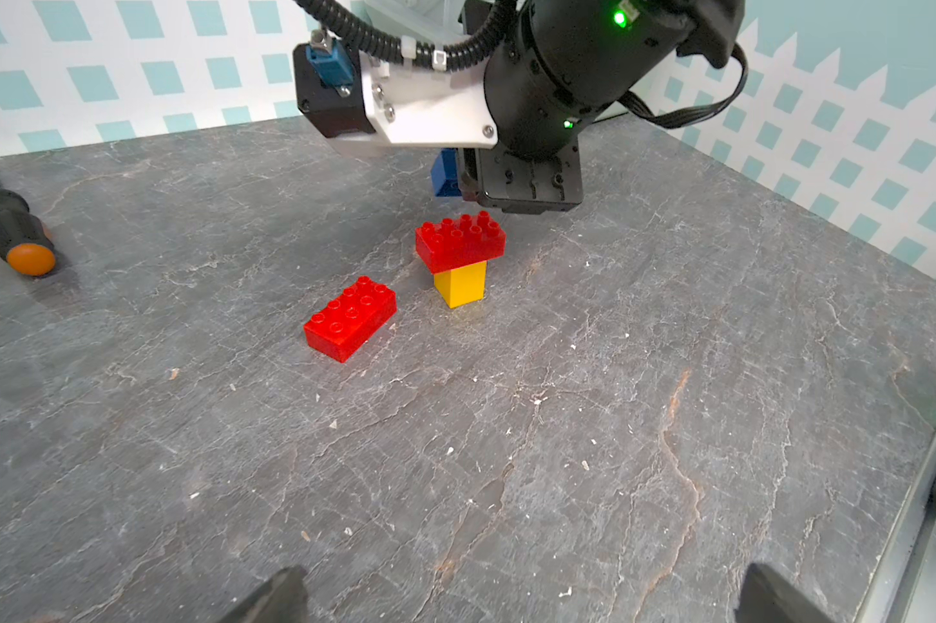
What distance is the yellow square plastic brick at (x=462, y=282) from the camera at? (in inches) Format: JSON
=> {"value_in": 13.7}
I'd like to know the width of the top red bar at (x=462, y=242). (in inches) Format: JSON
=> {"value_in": 1.4}
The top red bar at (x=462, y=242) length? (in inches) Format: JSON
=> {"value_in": 2.6}
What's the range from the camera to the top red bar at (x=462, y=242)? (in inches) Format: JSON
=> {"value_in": 12.8}
